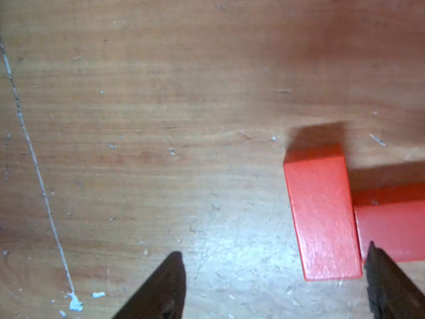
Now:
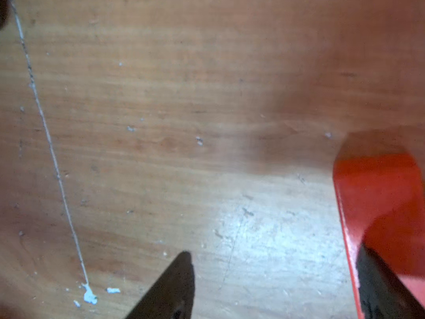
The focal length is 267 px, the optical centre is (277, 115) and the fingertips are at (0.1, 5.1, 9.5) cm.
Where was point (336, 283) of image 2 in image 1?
[289, 258]
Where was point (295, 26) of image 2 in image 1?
[243, 57]
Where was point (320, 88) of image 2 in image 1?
[265, 102]
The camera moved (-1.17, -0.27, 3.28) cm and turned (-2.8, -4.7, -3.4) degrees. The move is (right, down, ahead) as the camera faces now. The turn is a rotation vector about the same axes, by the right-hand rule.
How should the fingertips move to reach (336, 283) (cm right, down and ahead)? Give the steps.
Match in image 1: (289, 258)
Lens distortion: small
Without the rotation = (289, 258) rotated by (2.8, 4.7, 3.4) degrees = (303, 243)
Parallax in y = 243 - 283 = -40 px
Pixels from centre = 243 - 115 = 128 px
Depth = (focal length * move down - pixels from centre * move ahead) / parallax = (267 * (-0.27) - 128 * 3.28) / (-40) = (-72.09 - 419.84) / (-40) = -491.93 / (-40) = 12.3 cm
Right of the camera ≈ 2.7 cm
Down from the camera ≈ 7.3 cm
From the fingertips = (right, down, depth) - fingertips = (2.7, 7.3, 12.3) - (0.1, 5.1, 9.5) = (2.6, 2.2, 2.8) cm
Would closing now pinch that exact spot? no
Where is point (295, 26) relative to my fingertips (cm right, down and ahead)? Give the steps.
Match in image 1: (243, 57)
Lens distortion: small
Without the rotation = (243, 57) rotated by (2.8, 4.7, 3.4) degrees = (269, 42)
Parallax in x = 269 - 295 = -26 px
Pixels from centre = 269 - 277 = -8 px
Depth = (focal length * move right - pixels from centre * move ahead) / parallax = (267 * (-1.17) - (-8) * 3.28) / (-26) = (-312.39 - (-26.24)) / (-26) = -286.15 / (-26) = 11.0 cm
Right of the camera ≈ 0.7 cm
Down from the camera ≈ -3.4 cm
From the fingertips = (right, down, depth) - fingertips = (0.7, -3.4, 11.0) - (0.1, 5.1, 9.5) = (0.6, -8.5, 1.5) cm
Would closing now pinch that exact spot? no
